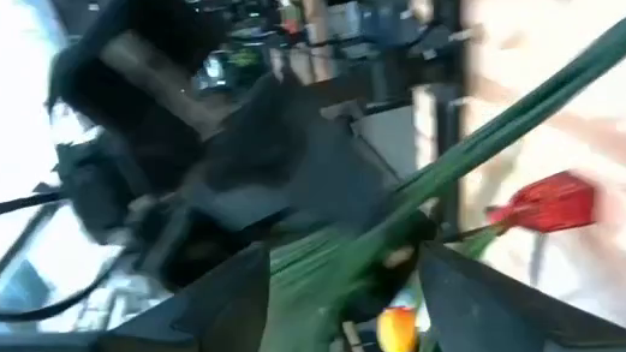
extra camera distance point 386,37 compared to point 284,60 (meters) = 0.38
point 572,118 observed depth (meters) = 0.45
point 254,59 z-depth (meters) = 2.67
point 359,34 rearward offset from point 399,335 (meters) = 2.87
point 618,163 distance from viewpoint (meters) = 0.40
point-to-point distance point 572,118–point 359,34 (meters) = 2.96
